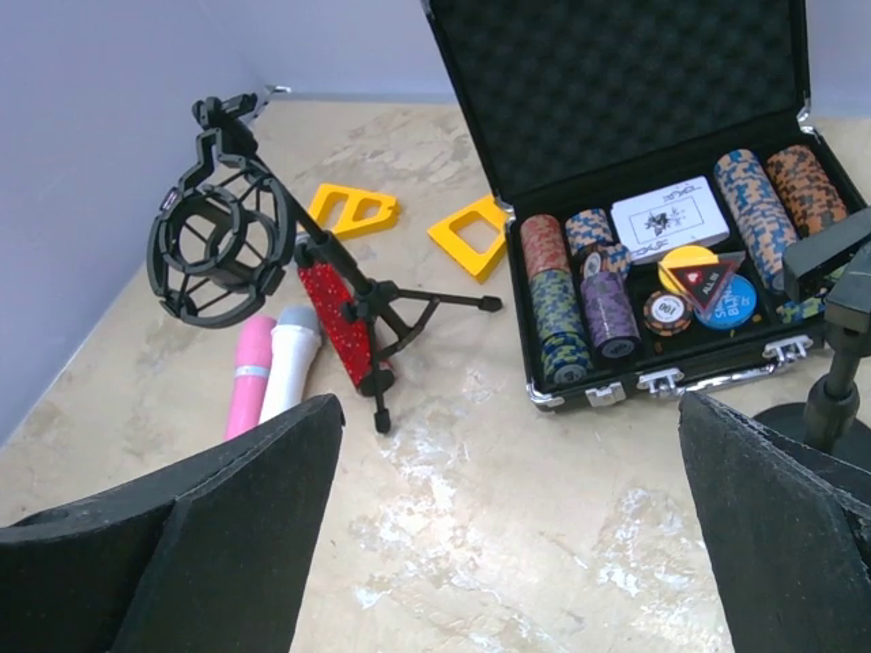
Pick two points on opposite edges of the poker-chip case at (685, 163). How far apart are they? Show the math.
Real size ≈ 28.6 cm
Edges: (510, 211), (813, 129)
Apparent size = sqrt((813 - 510)^2 + (211 - 129)^2) = 314 px
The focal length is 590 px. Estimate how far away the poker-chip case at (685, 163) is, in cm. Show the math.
Depth = focal length * real size / apparent size = 590 * 28.6 / 314 = 53.7 cm
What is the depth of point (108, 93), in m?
0.772
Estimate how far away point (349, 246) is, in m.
0.691
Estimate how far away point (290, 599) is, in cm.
11.6
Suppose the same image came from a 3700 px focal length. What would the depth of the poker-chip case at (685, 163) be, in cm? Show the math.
Depth = focal length * real size / apparent size = 3700 * 28.6 / 314 = 337.0 cm
